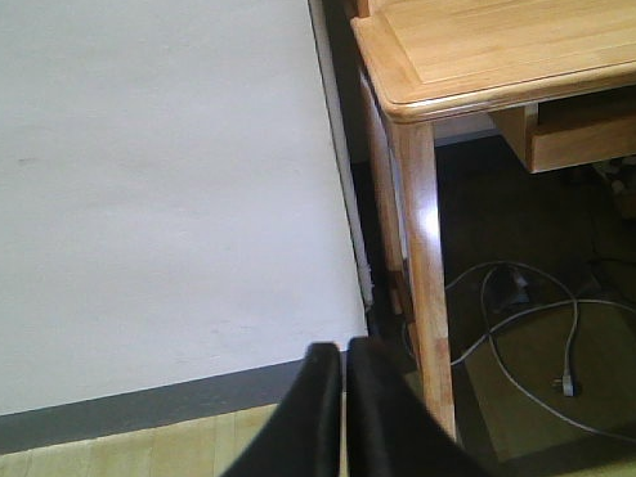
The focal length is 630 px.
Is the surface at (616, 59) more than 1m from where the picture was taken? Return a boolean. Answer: false
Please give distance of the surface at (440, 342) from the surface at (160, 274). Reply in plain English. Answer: roughly 0.502m
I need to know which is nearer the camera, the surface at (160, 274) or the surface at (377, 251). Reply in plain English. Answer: Pretty sure it's the surface at (160, 274).
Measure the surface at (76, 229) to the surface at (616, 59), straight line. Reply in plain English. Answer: Best guess: 0.805m.
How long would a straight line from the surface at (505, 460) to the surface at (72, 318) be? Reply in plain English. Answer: I'd say 0.798m.
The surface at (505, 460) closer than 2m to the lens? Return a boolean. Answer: true
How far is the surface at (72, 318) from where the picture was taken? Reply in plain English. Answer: Roughly 1.134m from the viewpoint.
